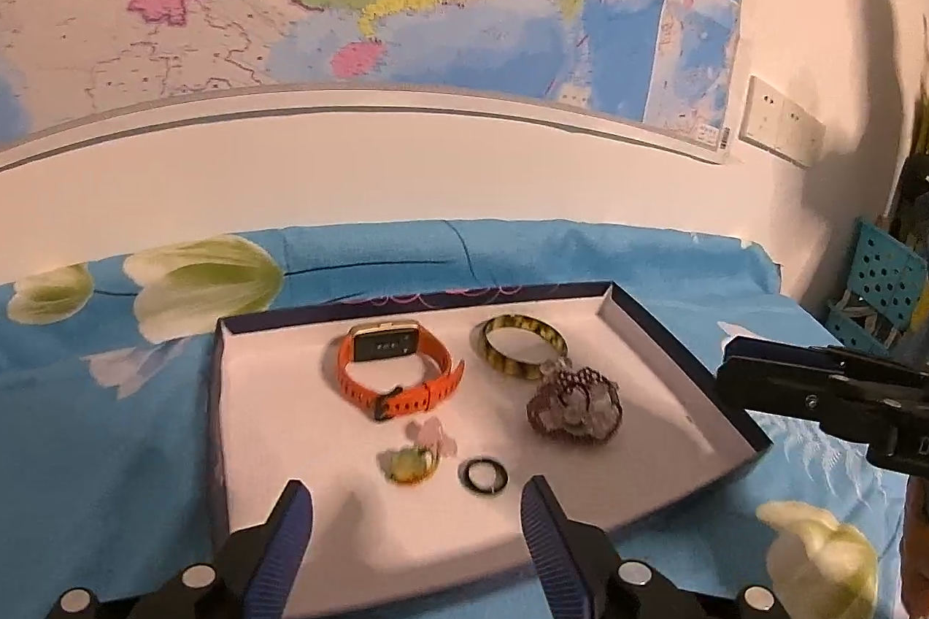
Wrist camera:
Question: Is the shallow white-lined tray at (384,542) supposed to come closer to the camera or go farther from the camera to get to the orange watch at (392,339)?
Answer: Farther

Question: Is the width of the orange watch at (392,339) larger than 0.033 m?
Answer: Yes

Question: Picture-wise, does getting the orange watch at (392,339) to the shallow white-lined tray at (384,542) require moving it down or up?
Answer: Down

